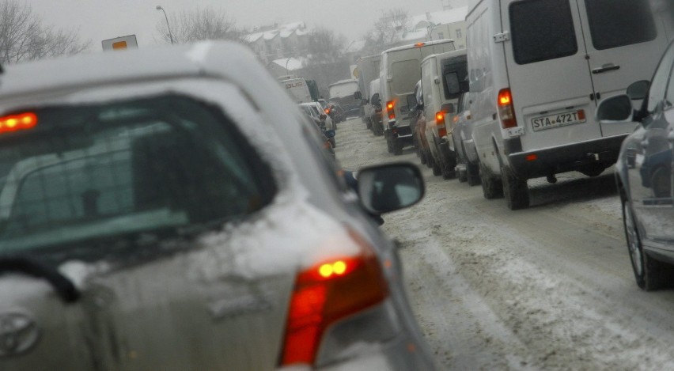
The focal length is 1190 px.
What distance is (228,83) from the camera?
9.24 feet

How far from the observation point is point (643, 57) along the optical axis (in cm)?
1198

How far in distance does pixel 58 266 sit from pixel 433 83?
1679cm

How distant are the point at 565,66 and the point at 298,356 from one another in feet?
32.5

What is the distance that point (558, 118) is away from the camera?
39.3ft

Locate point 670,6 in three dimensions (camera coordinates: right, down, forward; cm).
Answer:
(343, -184, 1223)

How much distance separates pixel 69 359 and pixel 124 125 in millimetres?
600

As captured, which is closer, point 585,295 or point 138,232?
point 138,232

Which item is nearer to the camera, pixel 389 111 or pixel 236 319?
pixel 236 319

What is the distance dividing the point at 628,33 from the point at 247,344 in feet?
33.5

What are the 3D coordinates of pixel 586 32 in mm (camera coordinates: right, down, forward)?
(2536, -1551, 12070)

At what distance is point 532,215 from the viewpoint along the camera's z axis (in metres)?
12.2

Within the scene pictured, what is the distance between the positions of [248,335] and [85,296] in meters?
0.35

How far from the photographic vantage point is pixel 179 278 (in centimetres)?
252

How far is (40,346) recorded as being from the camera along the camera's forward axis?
2480 mm

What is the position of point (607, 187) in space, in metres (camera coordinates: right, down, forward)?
(3.16, 0.03, 13.84)

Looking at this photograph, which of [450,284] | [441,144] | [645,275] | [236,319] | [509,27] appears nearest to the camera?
[236,319]

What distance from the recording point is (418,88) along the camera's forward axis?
23203 millimetres

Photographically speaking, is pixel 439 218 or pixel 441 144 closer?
pixel 439 218

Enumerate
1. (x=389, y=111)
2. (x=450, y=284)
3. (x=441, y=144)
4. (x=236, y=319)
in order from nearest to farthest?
1. (x=236, y=319)
2. (x=450, y=284)
3. (x=441, y=144)
4. (x=389, y=111)

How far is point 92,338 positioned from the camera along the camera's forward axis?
249 cm

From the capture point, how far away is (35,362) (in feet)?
8.14

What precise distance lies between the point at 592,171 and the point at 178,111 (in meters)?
11.0
